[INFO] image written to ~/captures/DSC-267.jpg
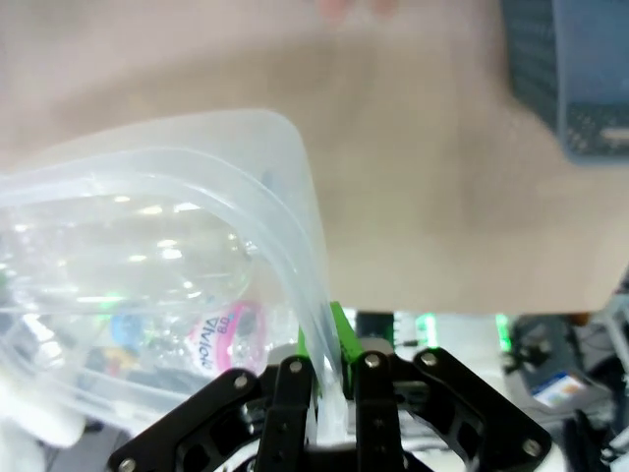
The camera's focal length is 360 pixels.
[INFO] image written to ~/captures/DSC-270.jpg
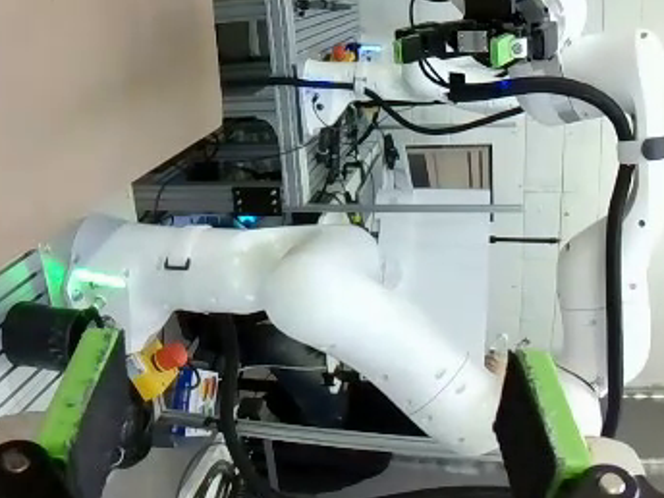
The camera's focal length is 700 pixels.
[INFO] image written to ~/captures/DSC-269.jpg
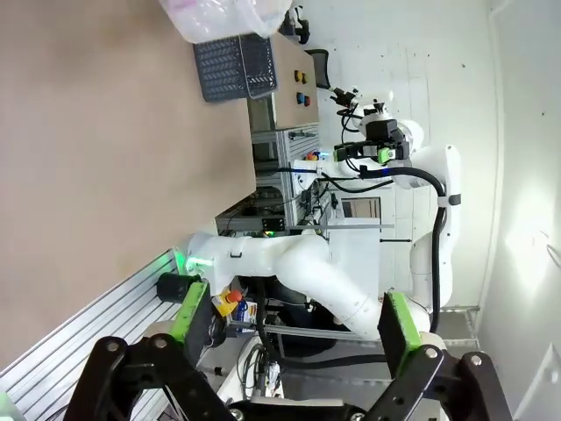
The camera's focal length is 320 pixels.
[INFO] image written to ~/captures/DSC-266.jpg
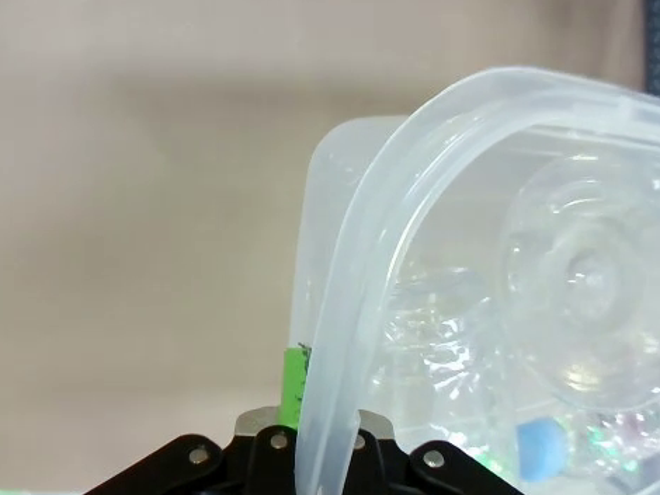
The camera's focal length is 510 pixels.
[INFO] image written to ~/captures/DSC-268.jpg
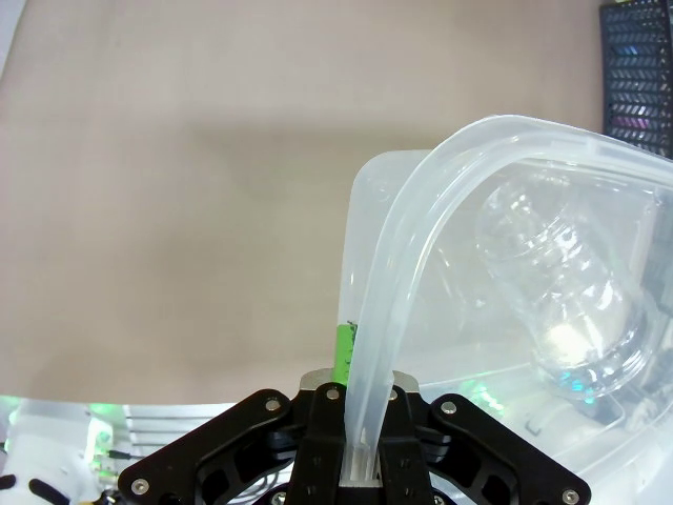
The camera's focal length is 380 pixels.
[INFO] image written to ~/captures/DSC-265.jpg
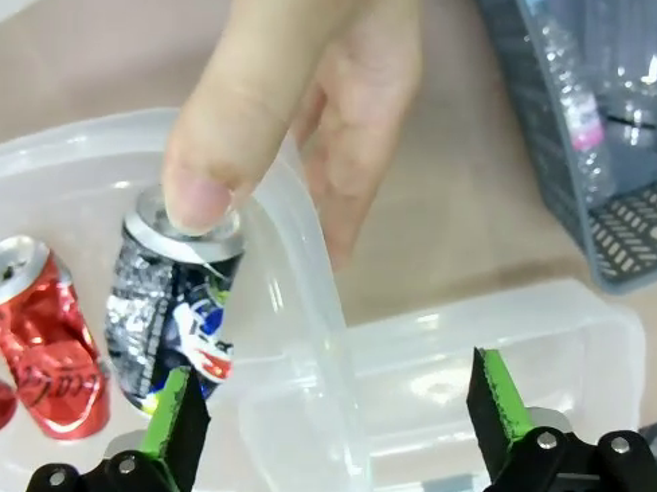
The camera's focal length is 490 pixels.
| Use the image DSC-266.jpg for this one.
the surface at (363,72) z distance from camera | 346 mm |
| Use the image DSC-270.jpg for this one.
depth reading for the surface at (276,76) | 1810 mm |
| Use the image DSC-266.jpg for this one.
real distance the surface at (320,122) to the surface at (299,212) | 65 mm |
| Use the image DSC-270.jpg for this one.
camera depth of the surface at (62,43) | 630 mm |
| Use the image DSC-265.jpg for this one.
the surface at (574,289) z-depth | 391 mm |
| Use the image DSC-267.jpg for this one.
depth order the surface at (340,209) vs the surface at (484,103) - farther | the surface at (340,209) |
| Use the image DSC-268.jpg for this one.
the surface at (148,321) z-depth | 317 mm |
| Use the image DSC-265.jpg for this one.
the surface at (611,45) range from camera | 326 mm |
